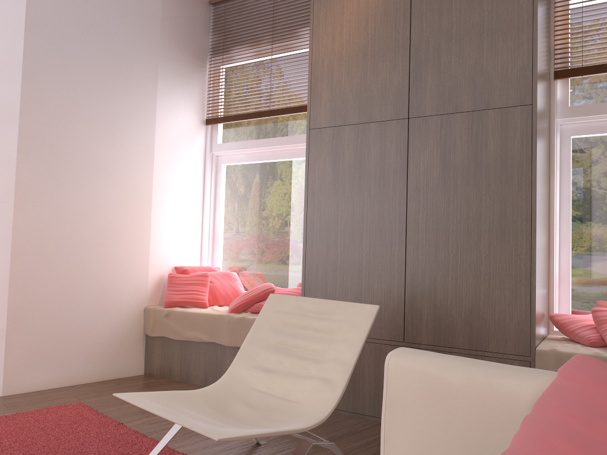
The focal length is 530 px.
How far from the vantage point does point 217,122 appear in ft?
15.2

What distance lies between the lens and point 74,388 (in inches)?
143

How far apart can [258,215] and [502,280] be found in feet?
7.51

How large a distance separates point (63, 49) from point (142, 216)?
4.30ft

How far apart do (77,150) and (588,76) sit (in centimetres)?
340

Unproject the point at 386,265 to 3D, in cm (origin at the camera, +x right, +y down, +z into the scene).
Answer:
(49, 22, 314)

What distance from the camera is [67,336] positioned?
3682 millimetres

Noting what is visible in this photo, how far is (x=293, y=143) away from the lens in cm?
429

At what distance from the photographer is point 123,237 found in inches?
157

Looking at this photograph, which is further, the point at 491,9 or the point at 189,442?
the point at 491,9

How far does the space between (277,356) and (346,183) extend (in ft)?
4.22

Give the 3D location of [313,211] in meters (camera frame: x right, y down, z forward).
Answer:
(0.07, -0.10, 3.41)

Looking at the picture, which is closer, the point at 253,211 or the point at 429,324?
the point at 429,324

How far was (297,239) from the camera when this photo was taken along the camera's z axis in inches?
170

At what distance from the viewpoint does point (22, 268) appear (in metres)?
3.48

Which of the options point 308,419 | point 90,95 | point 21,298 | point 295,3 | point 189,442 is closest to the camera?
point 308,419

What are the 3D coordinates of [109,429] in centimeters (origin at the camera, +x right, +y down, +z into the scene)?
(-103, 107, 278)

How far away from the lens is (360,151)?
10.7 ft

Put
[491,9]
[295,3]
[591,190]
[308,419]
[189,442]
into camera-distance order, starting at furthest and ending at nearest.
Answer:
[295,3] → [591,190] → [491,9] → [189,442] → [308,419]

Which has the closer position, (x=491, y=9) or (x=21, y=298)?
(x=491, y=9)

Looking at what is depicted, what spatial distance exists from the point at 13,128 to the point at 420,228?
271 cm

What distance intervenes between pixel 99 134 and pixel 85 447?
7.38 feet

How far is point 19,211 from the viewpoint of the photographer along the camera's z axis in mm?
3469
